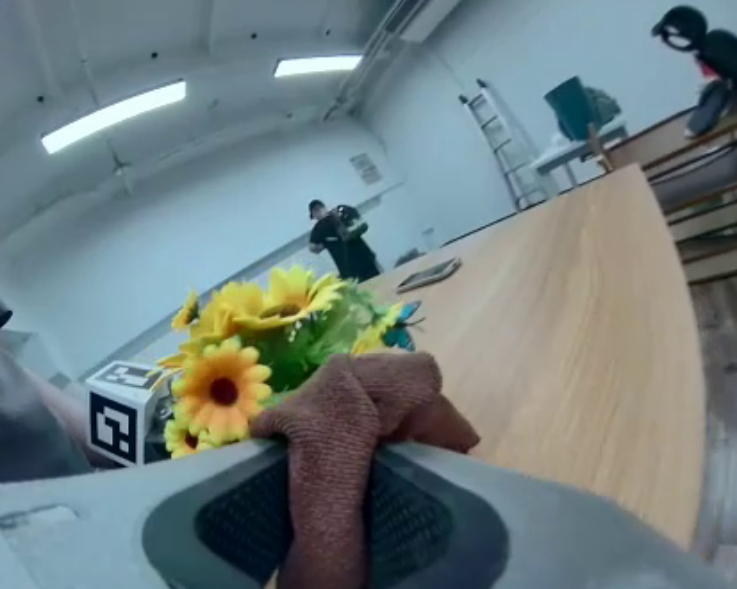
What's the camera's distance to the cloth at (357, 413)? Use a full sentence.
The z-distance from the camera to the cloth at (357, 413) is 0.3 ft.
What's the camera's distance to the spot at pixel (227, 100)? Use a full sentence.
The z-distance from the camera to the spot at pixel (227, 100) is 8.1 ft.
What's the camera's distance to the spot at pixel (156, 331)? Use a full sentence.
The z-distance from the camera to the spot at pixel (156, 331) is 7.8 ft.
